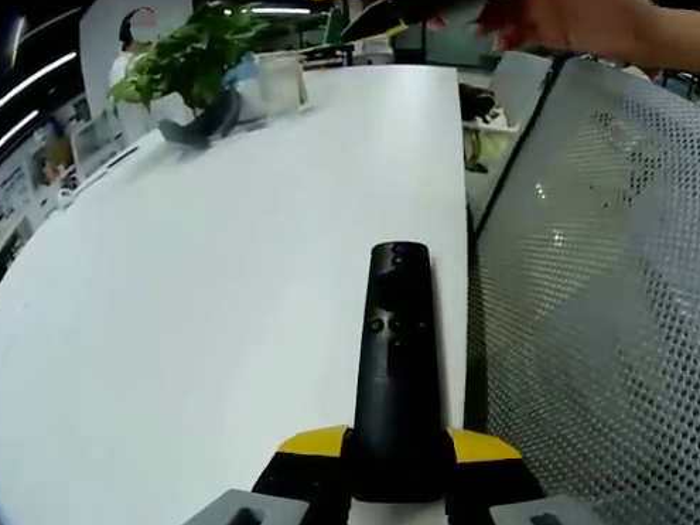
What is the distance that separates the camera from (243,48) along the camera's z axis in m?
0.48

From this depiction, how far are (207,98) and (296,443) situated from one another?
2.094ft

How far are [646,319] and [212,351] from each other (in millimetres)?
223

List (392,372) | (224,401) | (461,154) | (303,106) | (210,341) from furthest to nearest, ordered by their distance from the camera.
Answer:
(303,106), (461,154), (210,341), (224,401), (392,372)

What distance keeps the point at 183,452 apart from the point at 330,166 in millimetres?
303

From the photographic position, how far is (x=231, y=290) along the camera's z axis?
0.666 feet

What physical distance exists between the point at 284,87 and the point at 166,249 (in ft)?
1.36

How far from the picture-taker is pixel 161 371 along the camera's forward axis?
15.8 cm

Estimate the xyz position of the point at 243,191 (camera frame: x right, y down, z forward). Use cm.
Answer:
(-12.0, -7.8, 31.3)

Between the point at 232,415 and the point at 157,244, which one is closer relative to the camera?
the point at 232,415

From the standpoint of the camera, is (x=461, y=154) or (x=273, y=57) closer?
(x=461, y=154)

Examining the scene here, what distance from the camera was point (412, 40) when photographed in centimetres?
390.0

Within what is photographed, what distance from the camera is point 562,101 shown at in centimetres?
14.8

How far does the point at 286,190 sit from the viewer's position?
30.0 cm

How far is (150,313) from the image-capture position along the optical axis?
0.20 meters

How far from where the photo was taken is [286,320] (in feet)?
0.58

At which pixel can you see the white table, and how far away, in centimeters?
(217,282), 21.1 centimeters

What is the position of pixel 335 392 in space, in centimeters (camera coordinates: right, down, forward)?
(-0.9, 6.4, 13.9)
